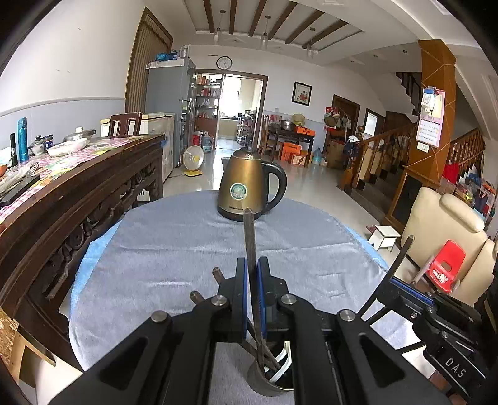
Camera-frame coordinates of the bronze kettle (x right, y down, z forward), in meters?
-0.011, -0.087, 0.567
